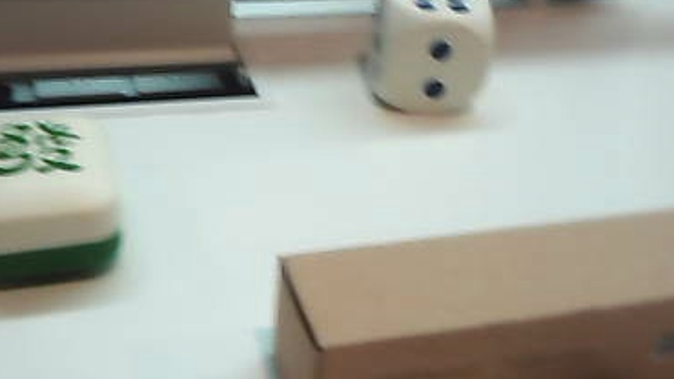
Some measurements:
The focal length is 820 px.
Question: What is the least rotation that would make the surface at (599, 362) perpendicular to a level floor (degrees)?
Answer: 3

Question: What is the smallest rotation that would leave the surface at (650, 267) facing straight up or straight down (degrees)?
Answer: 0

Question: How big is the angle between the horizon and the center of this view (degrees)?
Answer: 36

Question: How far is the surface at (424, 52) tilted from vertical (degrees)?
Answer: 3

